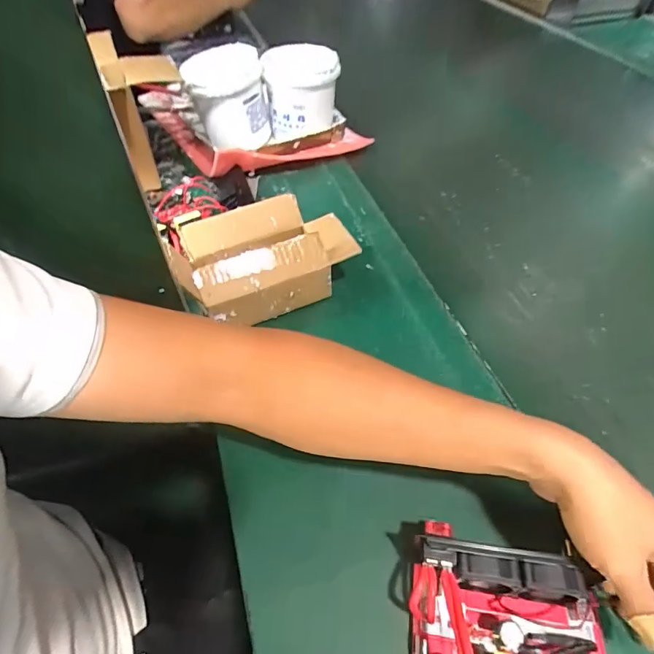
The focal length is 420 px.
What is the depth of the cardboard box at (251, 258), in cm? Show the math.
Edges: (174, 279), (355, 240)
Actual size ≈ 21.3 cm
Apparent size = √((355 - 174)² + (279 - 240)²) = 185 px
Depth = focal length × actual size / apparent size = 420 × 21.3 / 185 = 48.4 cm
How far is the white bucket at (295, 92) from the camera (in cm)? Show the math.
Edges: (300, 43), (300, 137)
Actual size ≈ 15.6 cm
Apparent size = 137 - 43 = 94 px
Depth = focal length × actual size / apparent size = 420 × 15.6 / 94 = 69.7 cm
